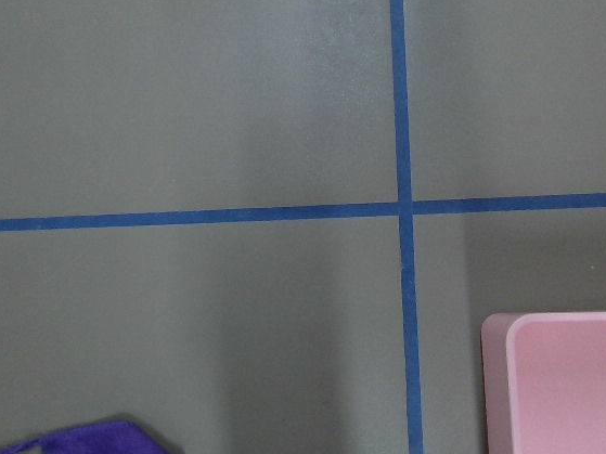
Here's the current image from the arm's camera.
<question>Estimate how far pixel x=413, y=227 lies from pixel x=312, y=195 in the physical scene.</question>
<answer>Approximately 3 inches.</answer>
<question>is pixel x=97, y=246 further away than 33 inches from cam</question>
<answer>No.</answer>
<question>Looking at this photo, would you say pixel x=494, y=398 is nearer to the camera than pixel x=103, y=419?</question>
<answer>Yes.</answer>
<question>Along the viewing direction, how far away is pixel x=132, y=196?</question>
<answer>Approximately 16 inches.</answer>
<question>Find the real distance, not the image one, between pixel x=97, y=246 and pixel x=103, y=419.</question>
<answer>Approximately 5 inches.</answer>
<question>Find the depth of pixel x=400, y=389.</question>
<answer>Approximately 14 inches.</answer>
<question>What's the depth of pixel x=312, y=195 in this frame?</question>
<answer>Approximately 15 inches.</answer>
<question>Camera-to-pixel x=413, y=227 range?</question>
<answer>Approximately 14 inches.</answer>
